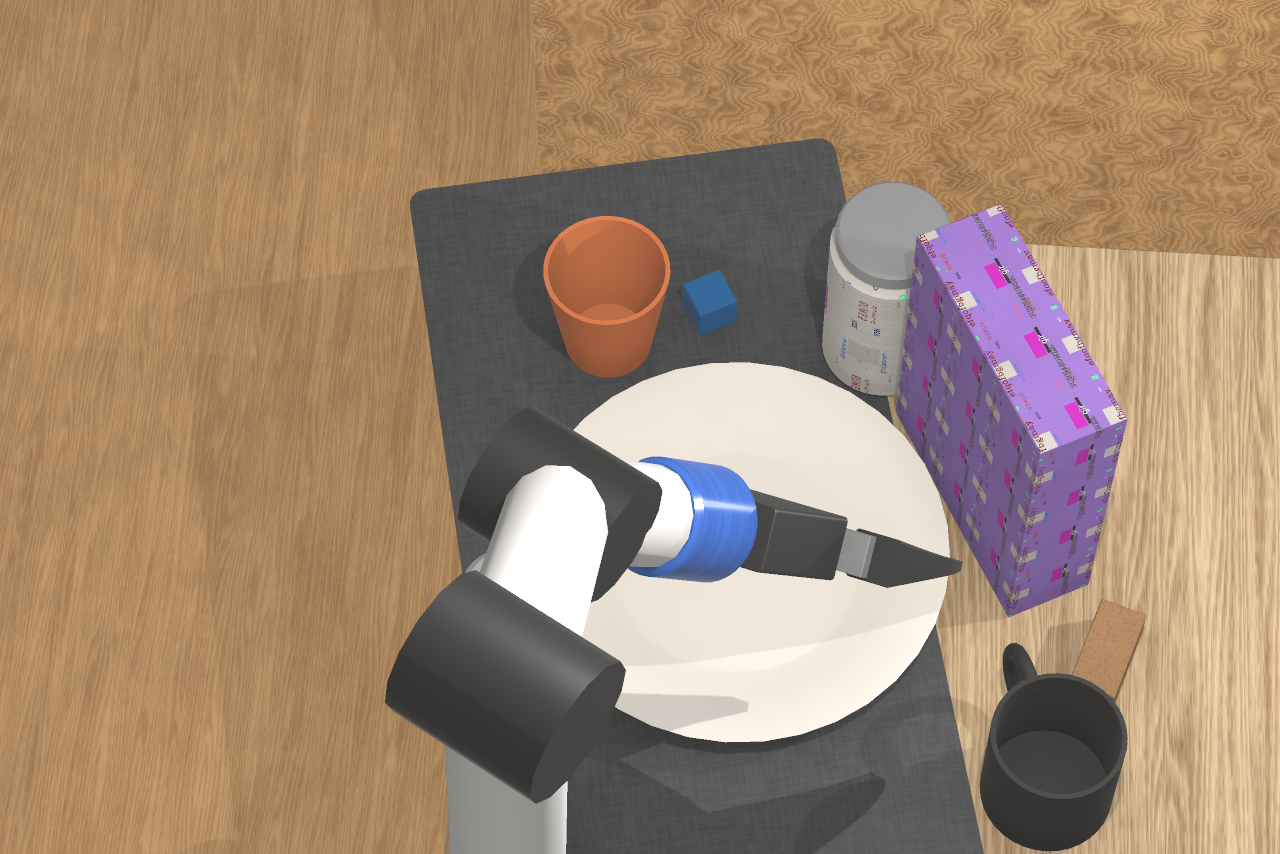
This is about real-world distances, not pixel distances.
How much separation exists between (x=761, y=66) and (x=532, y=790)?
1.359m

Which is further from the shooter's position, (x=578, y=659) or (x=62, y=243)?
(x=62, y=243)

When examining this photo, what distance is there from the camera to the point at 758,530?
1.720 meters

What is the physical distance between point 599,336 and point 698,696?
0.772 feet

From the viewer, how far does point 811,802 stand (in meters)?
2.191

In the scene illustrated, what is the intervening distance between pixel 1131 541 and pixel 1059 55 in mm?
488

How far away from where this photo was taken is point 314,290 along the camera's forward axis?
3347mm

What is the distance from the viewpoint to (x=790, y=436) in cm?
230.1

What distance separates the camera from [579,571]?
1.496m

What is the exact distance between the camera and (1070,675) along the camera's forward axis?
7.032 ft

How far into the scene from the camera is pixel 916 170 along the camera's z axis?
2.773 meters

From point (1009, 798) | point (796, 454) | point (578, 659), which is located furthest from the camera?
point (796, 454)

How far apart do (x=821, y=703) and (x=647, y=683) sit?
10.7 centimetres

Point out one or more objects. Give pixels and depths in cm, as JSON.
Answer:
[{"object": "box", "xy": [1007, 409], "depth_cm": 209.0}]

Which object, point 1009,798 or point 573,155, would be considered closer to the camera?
point 1009,798

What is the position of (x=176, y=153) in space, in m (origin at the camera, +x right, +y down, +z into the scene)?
(-0.436, -0.257, 3.420)

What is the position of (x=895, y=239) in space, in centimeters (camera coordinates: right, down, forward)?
(15.5, -11.4, 221.1)

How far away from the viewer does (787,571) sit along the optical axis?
1.734 metres
